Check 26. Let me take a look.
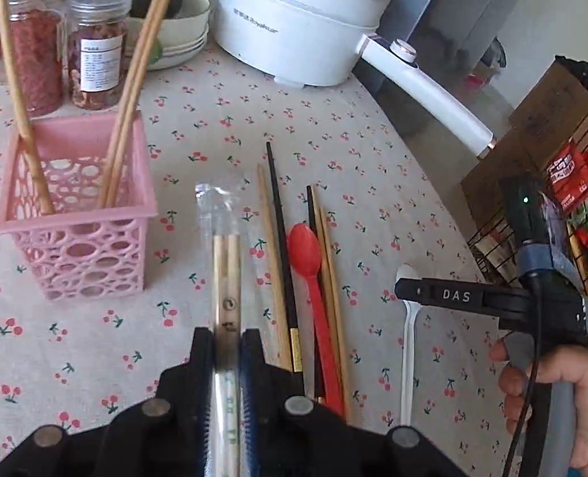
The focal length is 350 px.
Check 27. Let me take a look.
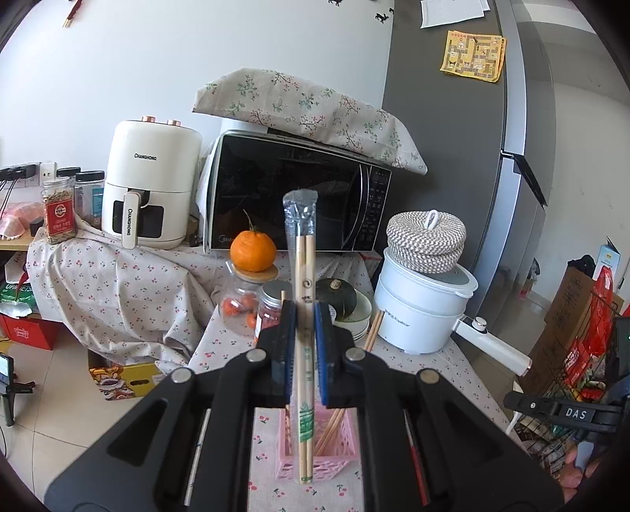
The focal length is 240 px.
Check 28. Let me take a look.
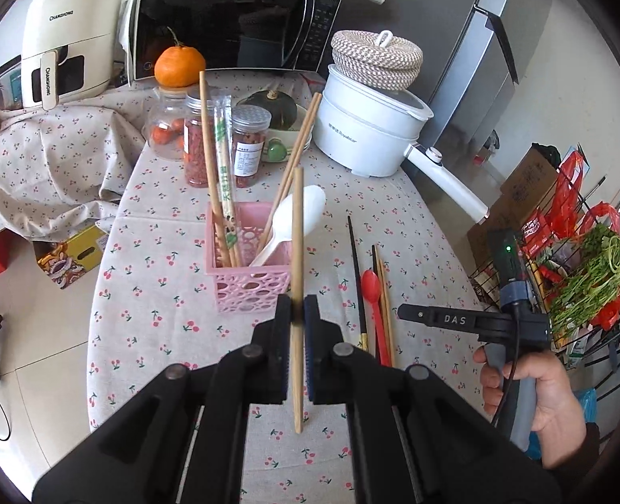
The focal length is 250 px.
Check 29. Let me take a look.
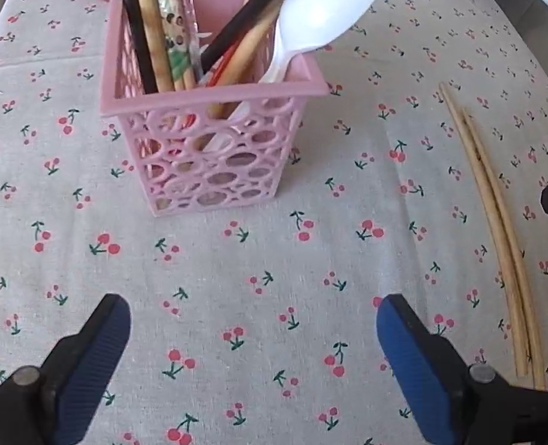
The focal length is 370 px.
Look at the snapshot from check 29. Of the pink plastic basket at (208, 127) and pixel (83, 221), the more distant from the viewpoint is pixel (83, 221).
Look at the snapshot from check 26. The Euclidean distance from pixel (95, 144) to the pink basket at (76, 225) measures 2.4 inches.
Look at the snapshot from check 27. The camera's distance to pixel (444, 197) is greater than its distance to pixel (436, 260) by 9.5 inches.
